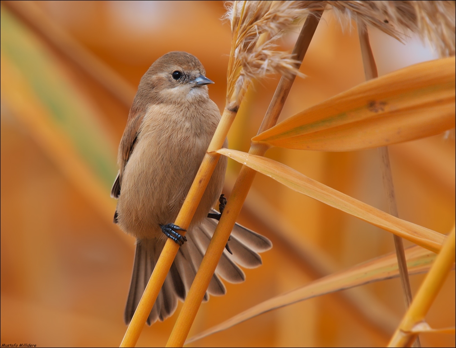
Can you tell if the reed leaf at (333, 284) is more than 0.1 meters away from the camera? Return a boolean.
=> True
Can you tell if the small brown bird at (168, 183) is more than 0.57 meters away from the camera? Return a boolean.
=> False
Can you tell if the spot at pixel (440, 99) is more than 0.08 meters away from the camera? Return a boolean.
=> True
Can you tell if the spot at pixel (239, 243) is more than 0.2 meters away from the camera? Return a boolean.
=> True
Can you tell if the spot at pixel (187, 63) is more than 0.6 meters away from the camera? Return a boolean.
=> False
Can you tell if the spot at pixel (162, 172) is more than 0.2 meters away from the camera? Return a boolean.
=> True
